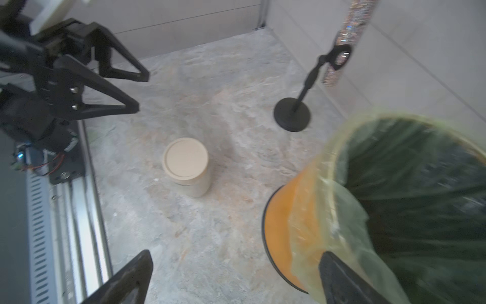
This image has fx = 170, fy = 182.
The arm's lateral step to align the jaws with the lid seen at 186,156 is 9.4 centimeters left.
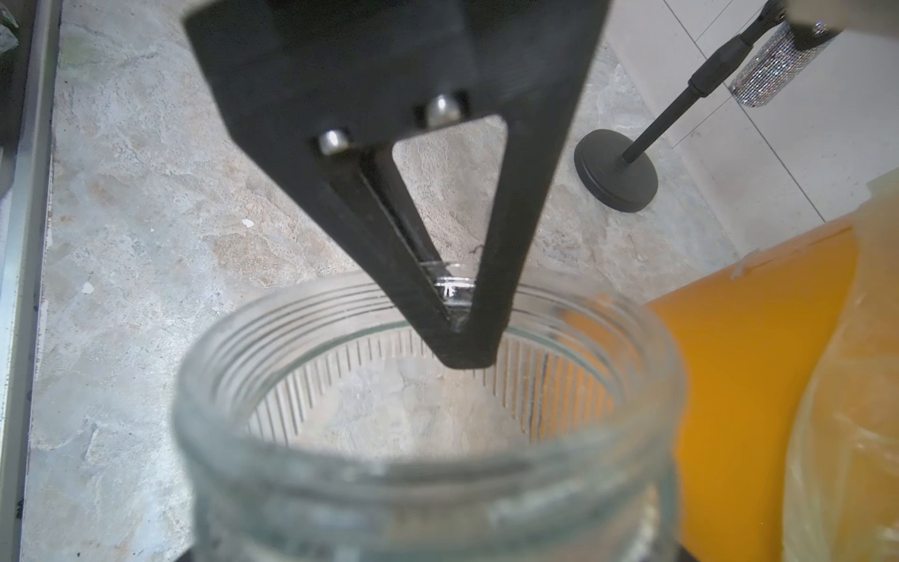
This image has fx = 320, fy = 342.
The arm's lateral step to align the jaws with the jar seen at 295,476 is 3.1 centimeters left.
